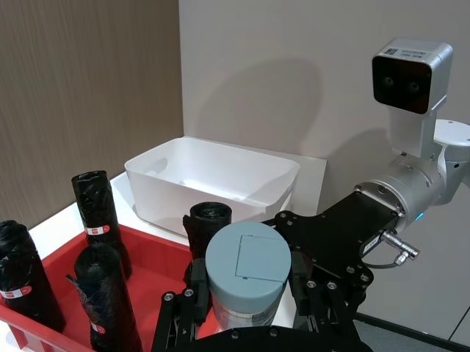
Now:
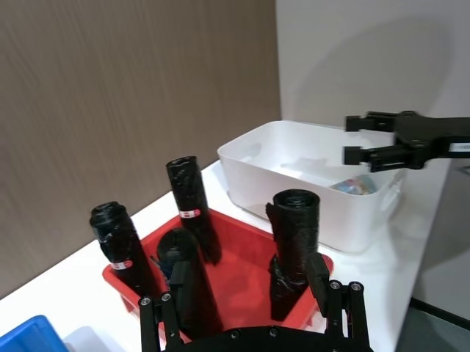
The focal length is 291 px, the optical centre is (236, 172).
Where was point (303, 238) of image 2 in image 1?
hidden
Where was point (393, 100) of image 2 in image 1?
[282, 124]
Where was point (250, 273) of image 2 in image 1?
[162, 286]
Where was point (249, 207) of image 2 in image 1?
[157, 221]
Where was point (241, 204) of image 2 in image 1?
[149, 219]
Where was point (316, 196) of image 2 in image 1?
[228, 208]
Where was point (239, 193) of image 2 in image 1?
[147, 208]
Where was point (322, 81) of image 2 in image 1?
[222, 102]
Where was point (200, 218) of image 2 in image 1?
[109, 234]
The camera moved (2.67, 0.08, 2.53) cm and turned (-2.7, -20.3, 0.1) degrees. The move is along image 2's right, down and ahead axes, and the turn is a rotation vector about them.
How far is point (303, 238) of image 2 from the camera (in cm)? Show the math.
Match in image 1: hidden, so can't triangulate
Depth: about 29.3 cm
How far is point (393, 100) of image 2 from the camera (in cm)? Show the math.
Match in image 1: (282, 124)
Lens distortion: small
With the camera's turn undone = (282, 124) rotated by (2.7, 20.3, -0.1) degrees = (400, 102)
Parallax in x = 400 - 393 = 7 px, too small to triangulate
Depth: about 75.0 cm
